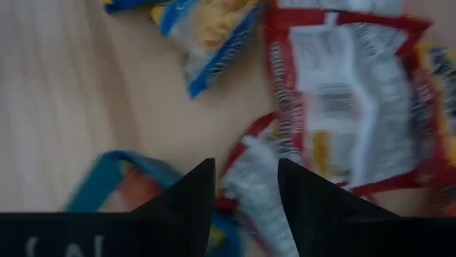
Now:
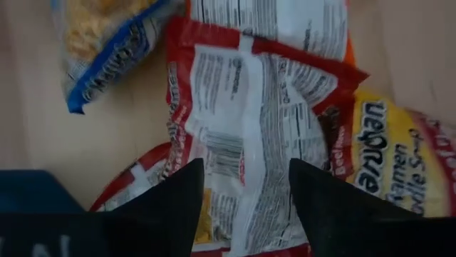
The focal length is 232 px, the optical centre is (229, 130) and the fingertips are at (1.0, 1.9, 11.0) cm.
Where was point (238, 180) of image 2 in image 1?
[352, 115]
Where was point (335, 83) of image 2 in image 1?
[406, 34]
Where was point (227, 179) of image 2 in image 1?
[342, 116]
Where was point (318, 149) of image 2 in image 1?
[405, 84]
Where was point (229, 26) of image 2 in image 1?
[313, 8]
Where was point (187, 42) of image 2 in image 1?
[282, 26]
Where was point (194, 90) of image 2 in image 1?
[298, 59]
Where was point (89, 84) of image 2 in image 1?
[212, 70]
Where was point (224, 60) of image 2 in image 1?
[314, 34]
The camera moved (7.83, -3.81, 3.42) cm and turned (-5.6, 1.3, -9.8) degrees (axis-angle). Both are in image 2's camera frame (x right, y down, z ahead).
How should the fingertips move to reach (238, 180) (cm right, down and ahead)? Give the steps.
Same point in image 1: (352, 115)
Lens distortion: small
Corrected for the turn = (352, 115) rotated by (5.6, -1.3, 9.8) degrees = (349, 113)
Parallax in x = 349 - 238 = 111 px
Pixels from centre = 349 - 229 = 120 px
Depth = (focal length * move right - pixels from centre * move ahead) / parallax = (232 * 7.83 - 120 * 3.42) / 111 = (1816.56 - 410.4) / 111 = 1406.16 / 111 = 12.7 cm
Right of the camera = (x - centre x) * depth / focal length = (238 - 229) * 12.7 / 232 = 0.5 cm
Down from the camera = (y - centre y) * depth / focal length = (180 - 130) * 12.7 / 232 = 2.7 cm
From the fingertips = (right, down, depth) - fingertips = (0.5, 2.7, 12.7) - (1.0, 1.9, 11.0) = (-0.5, 0.8, 1.7) cm
If I closed now, would that point be between the fingertips? maybe
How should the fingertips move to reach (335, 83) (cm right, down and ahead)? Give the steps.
Same point in image 1: (406, 34)
Lens distortion: small
Corrected for the turn = (406, 34) rotated by (5.6, -1.3, 9.8) degrees = (420, 41)
Parallax in x = 420 - 335 = 85 px
Pixels from centre = 420 - 229 = 191 px
Depth = (focal length * move right - pixels from centre * move ahead) / parallax = (232 * 7.83 - 191 * 3.42) / 85 = (1816.56 - 653.22) / 85 = 1163.34 / 85 = 13.7 cm
Right of the camera = (x - centre x) * depth / focal length = (335 - 229) * 13.7 / 232 = 6.3 cm
Down from the camera = (y - centre y) * depth / focal length = (83 - 130) * 13.7 / 232 = -2.8 cm
From the fingertips = (right, down, depth) - fingertips = (6.3, -2.8, 13.7) - (1.0, 1.9, 11.0) = (5.3, -4.7, 2.7) cm
If I closed now, would that point be between the fingertips? no
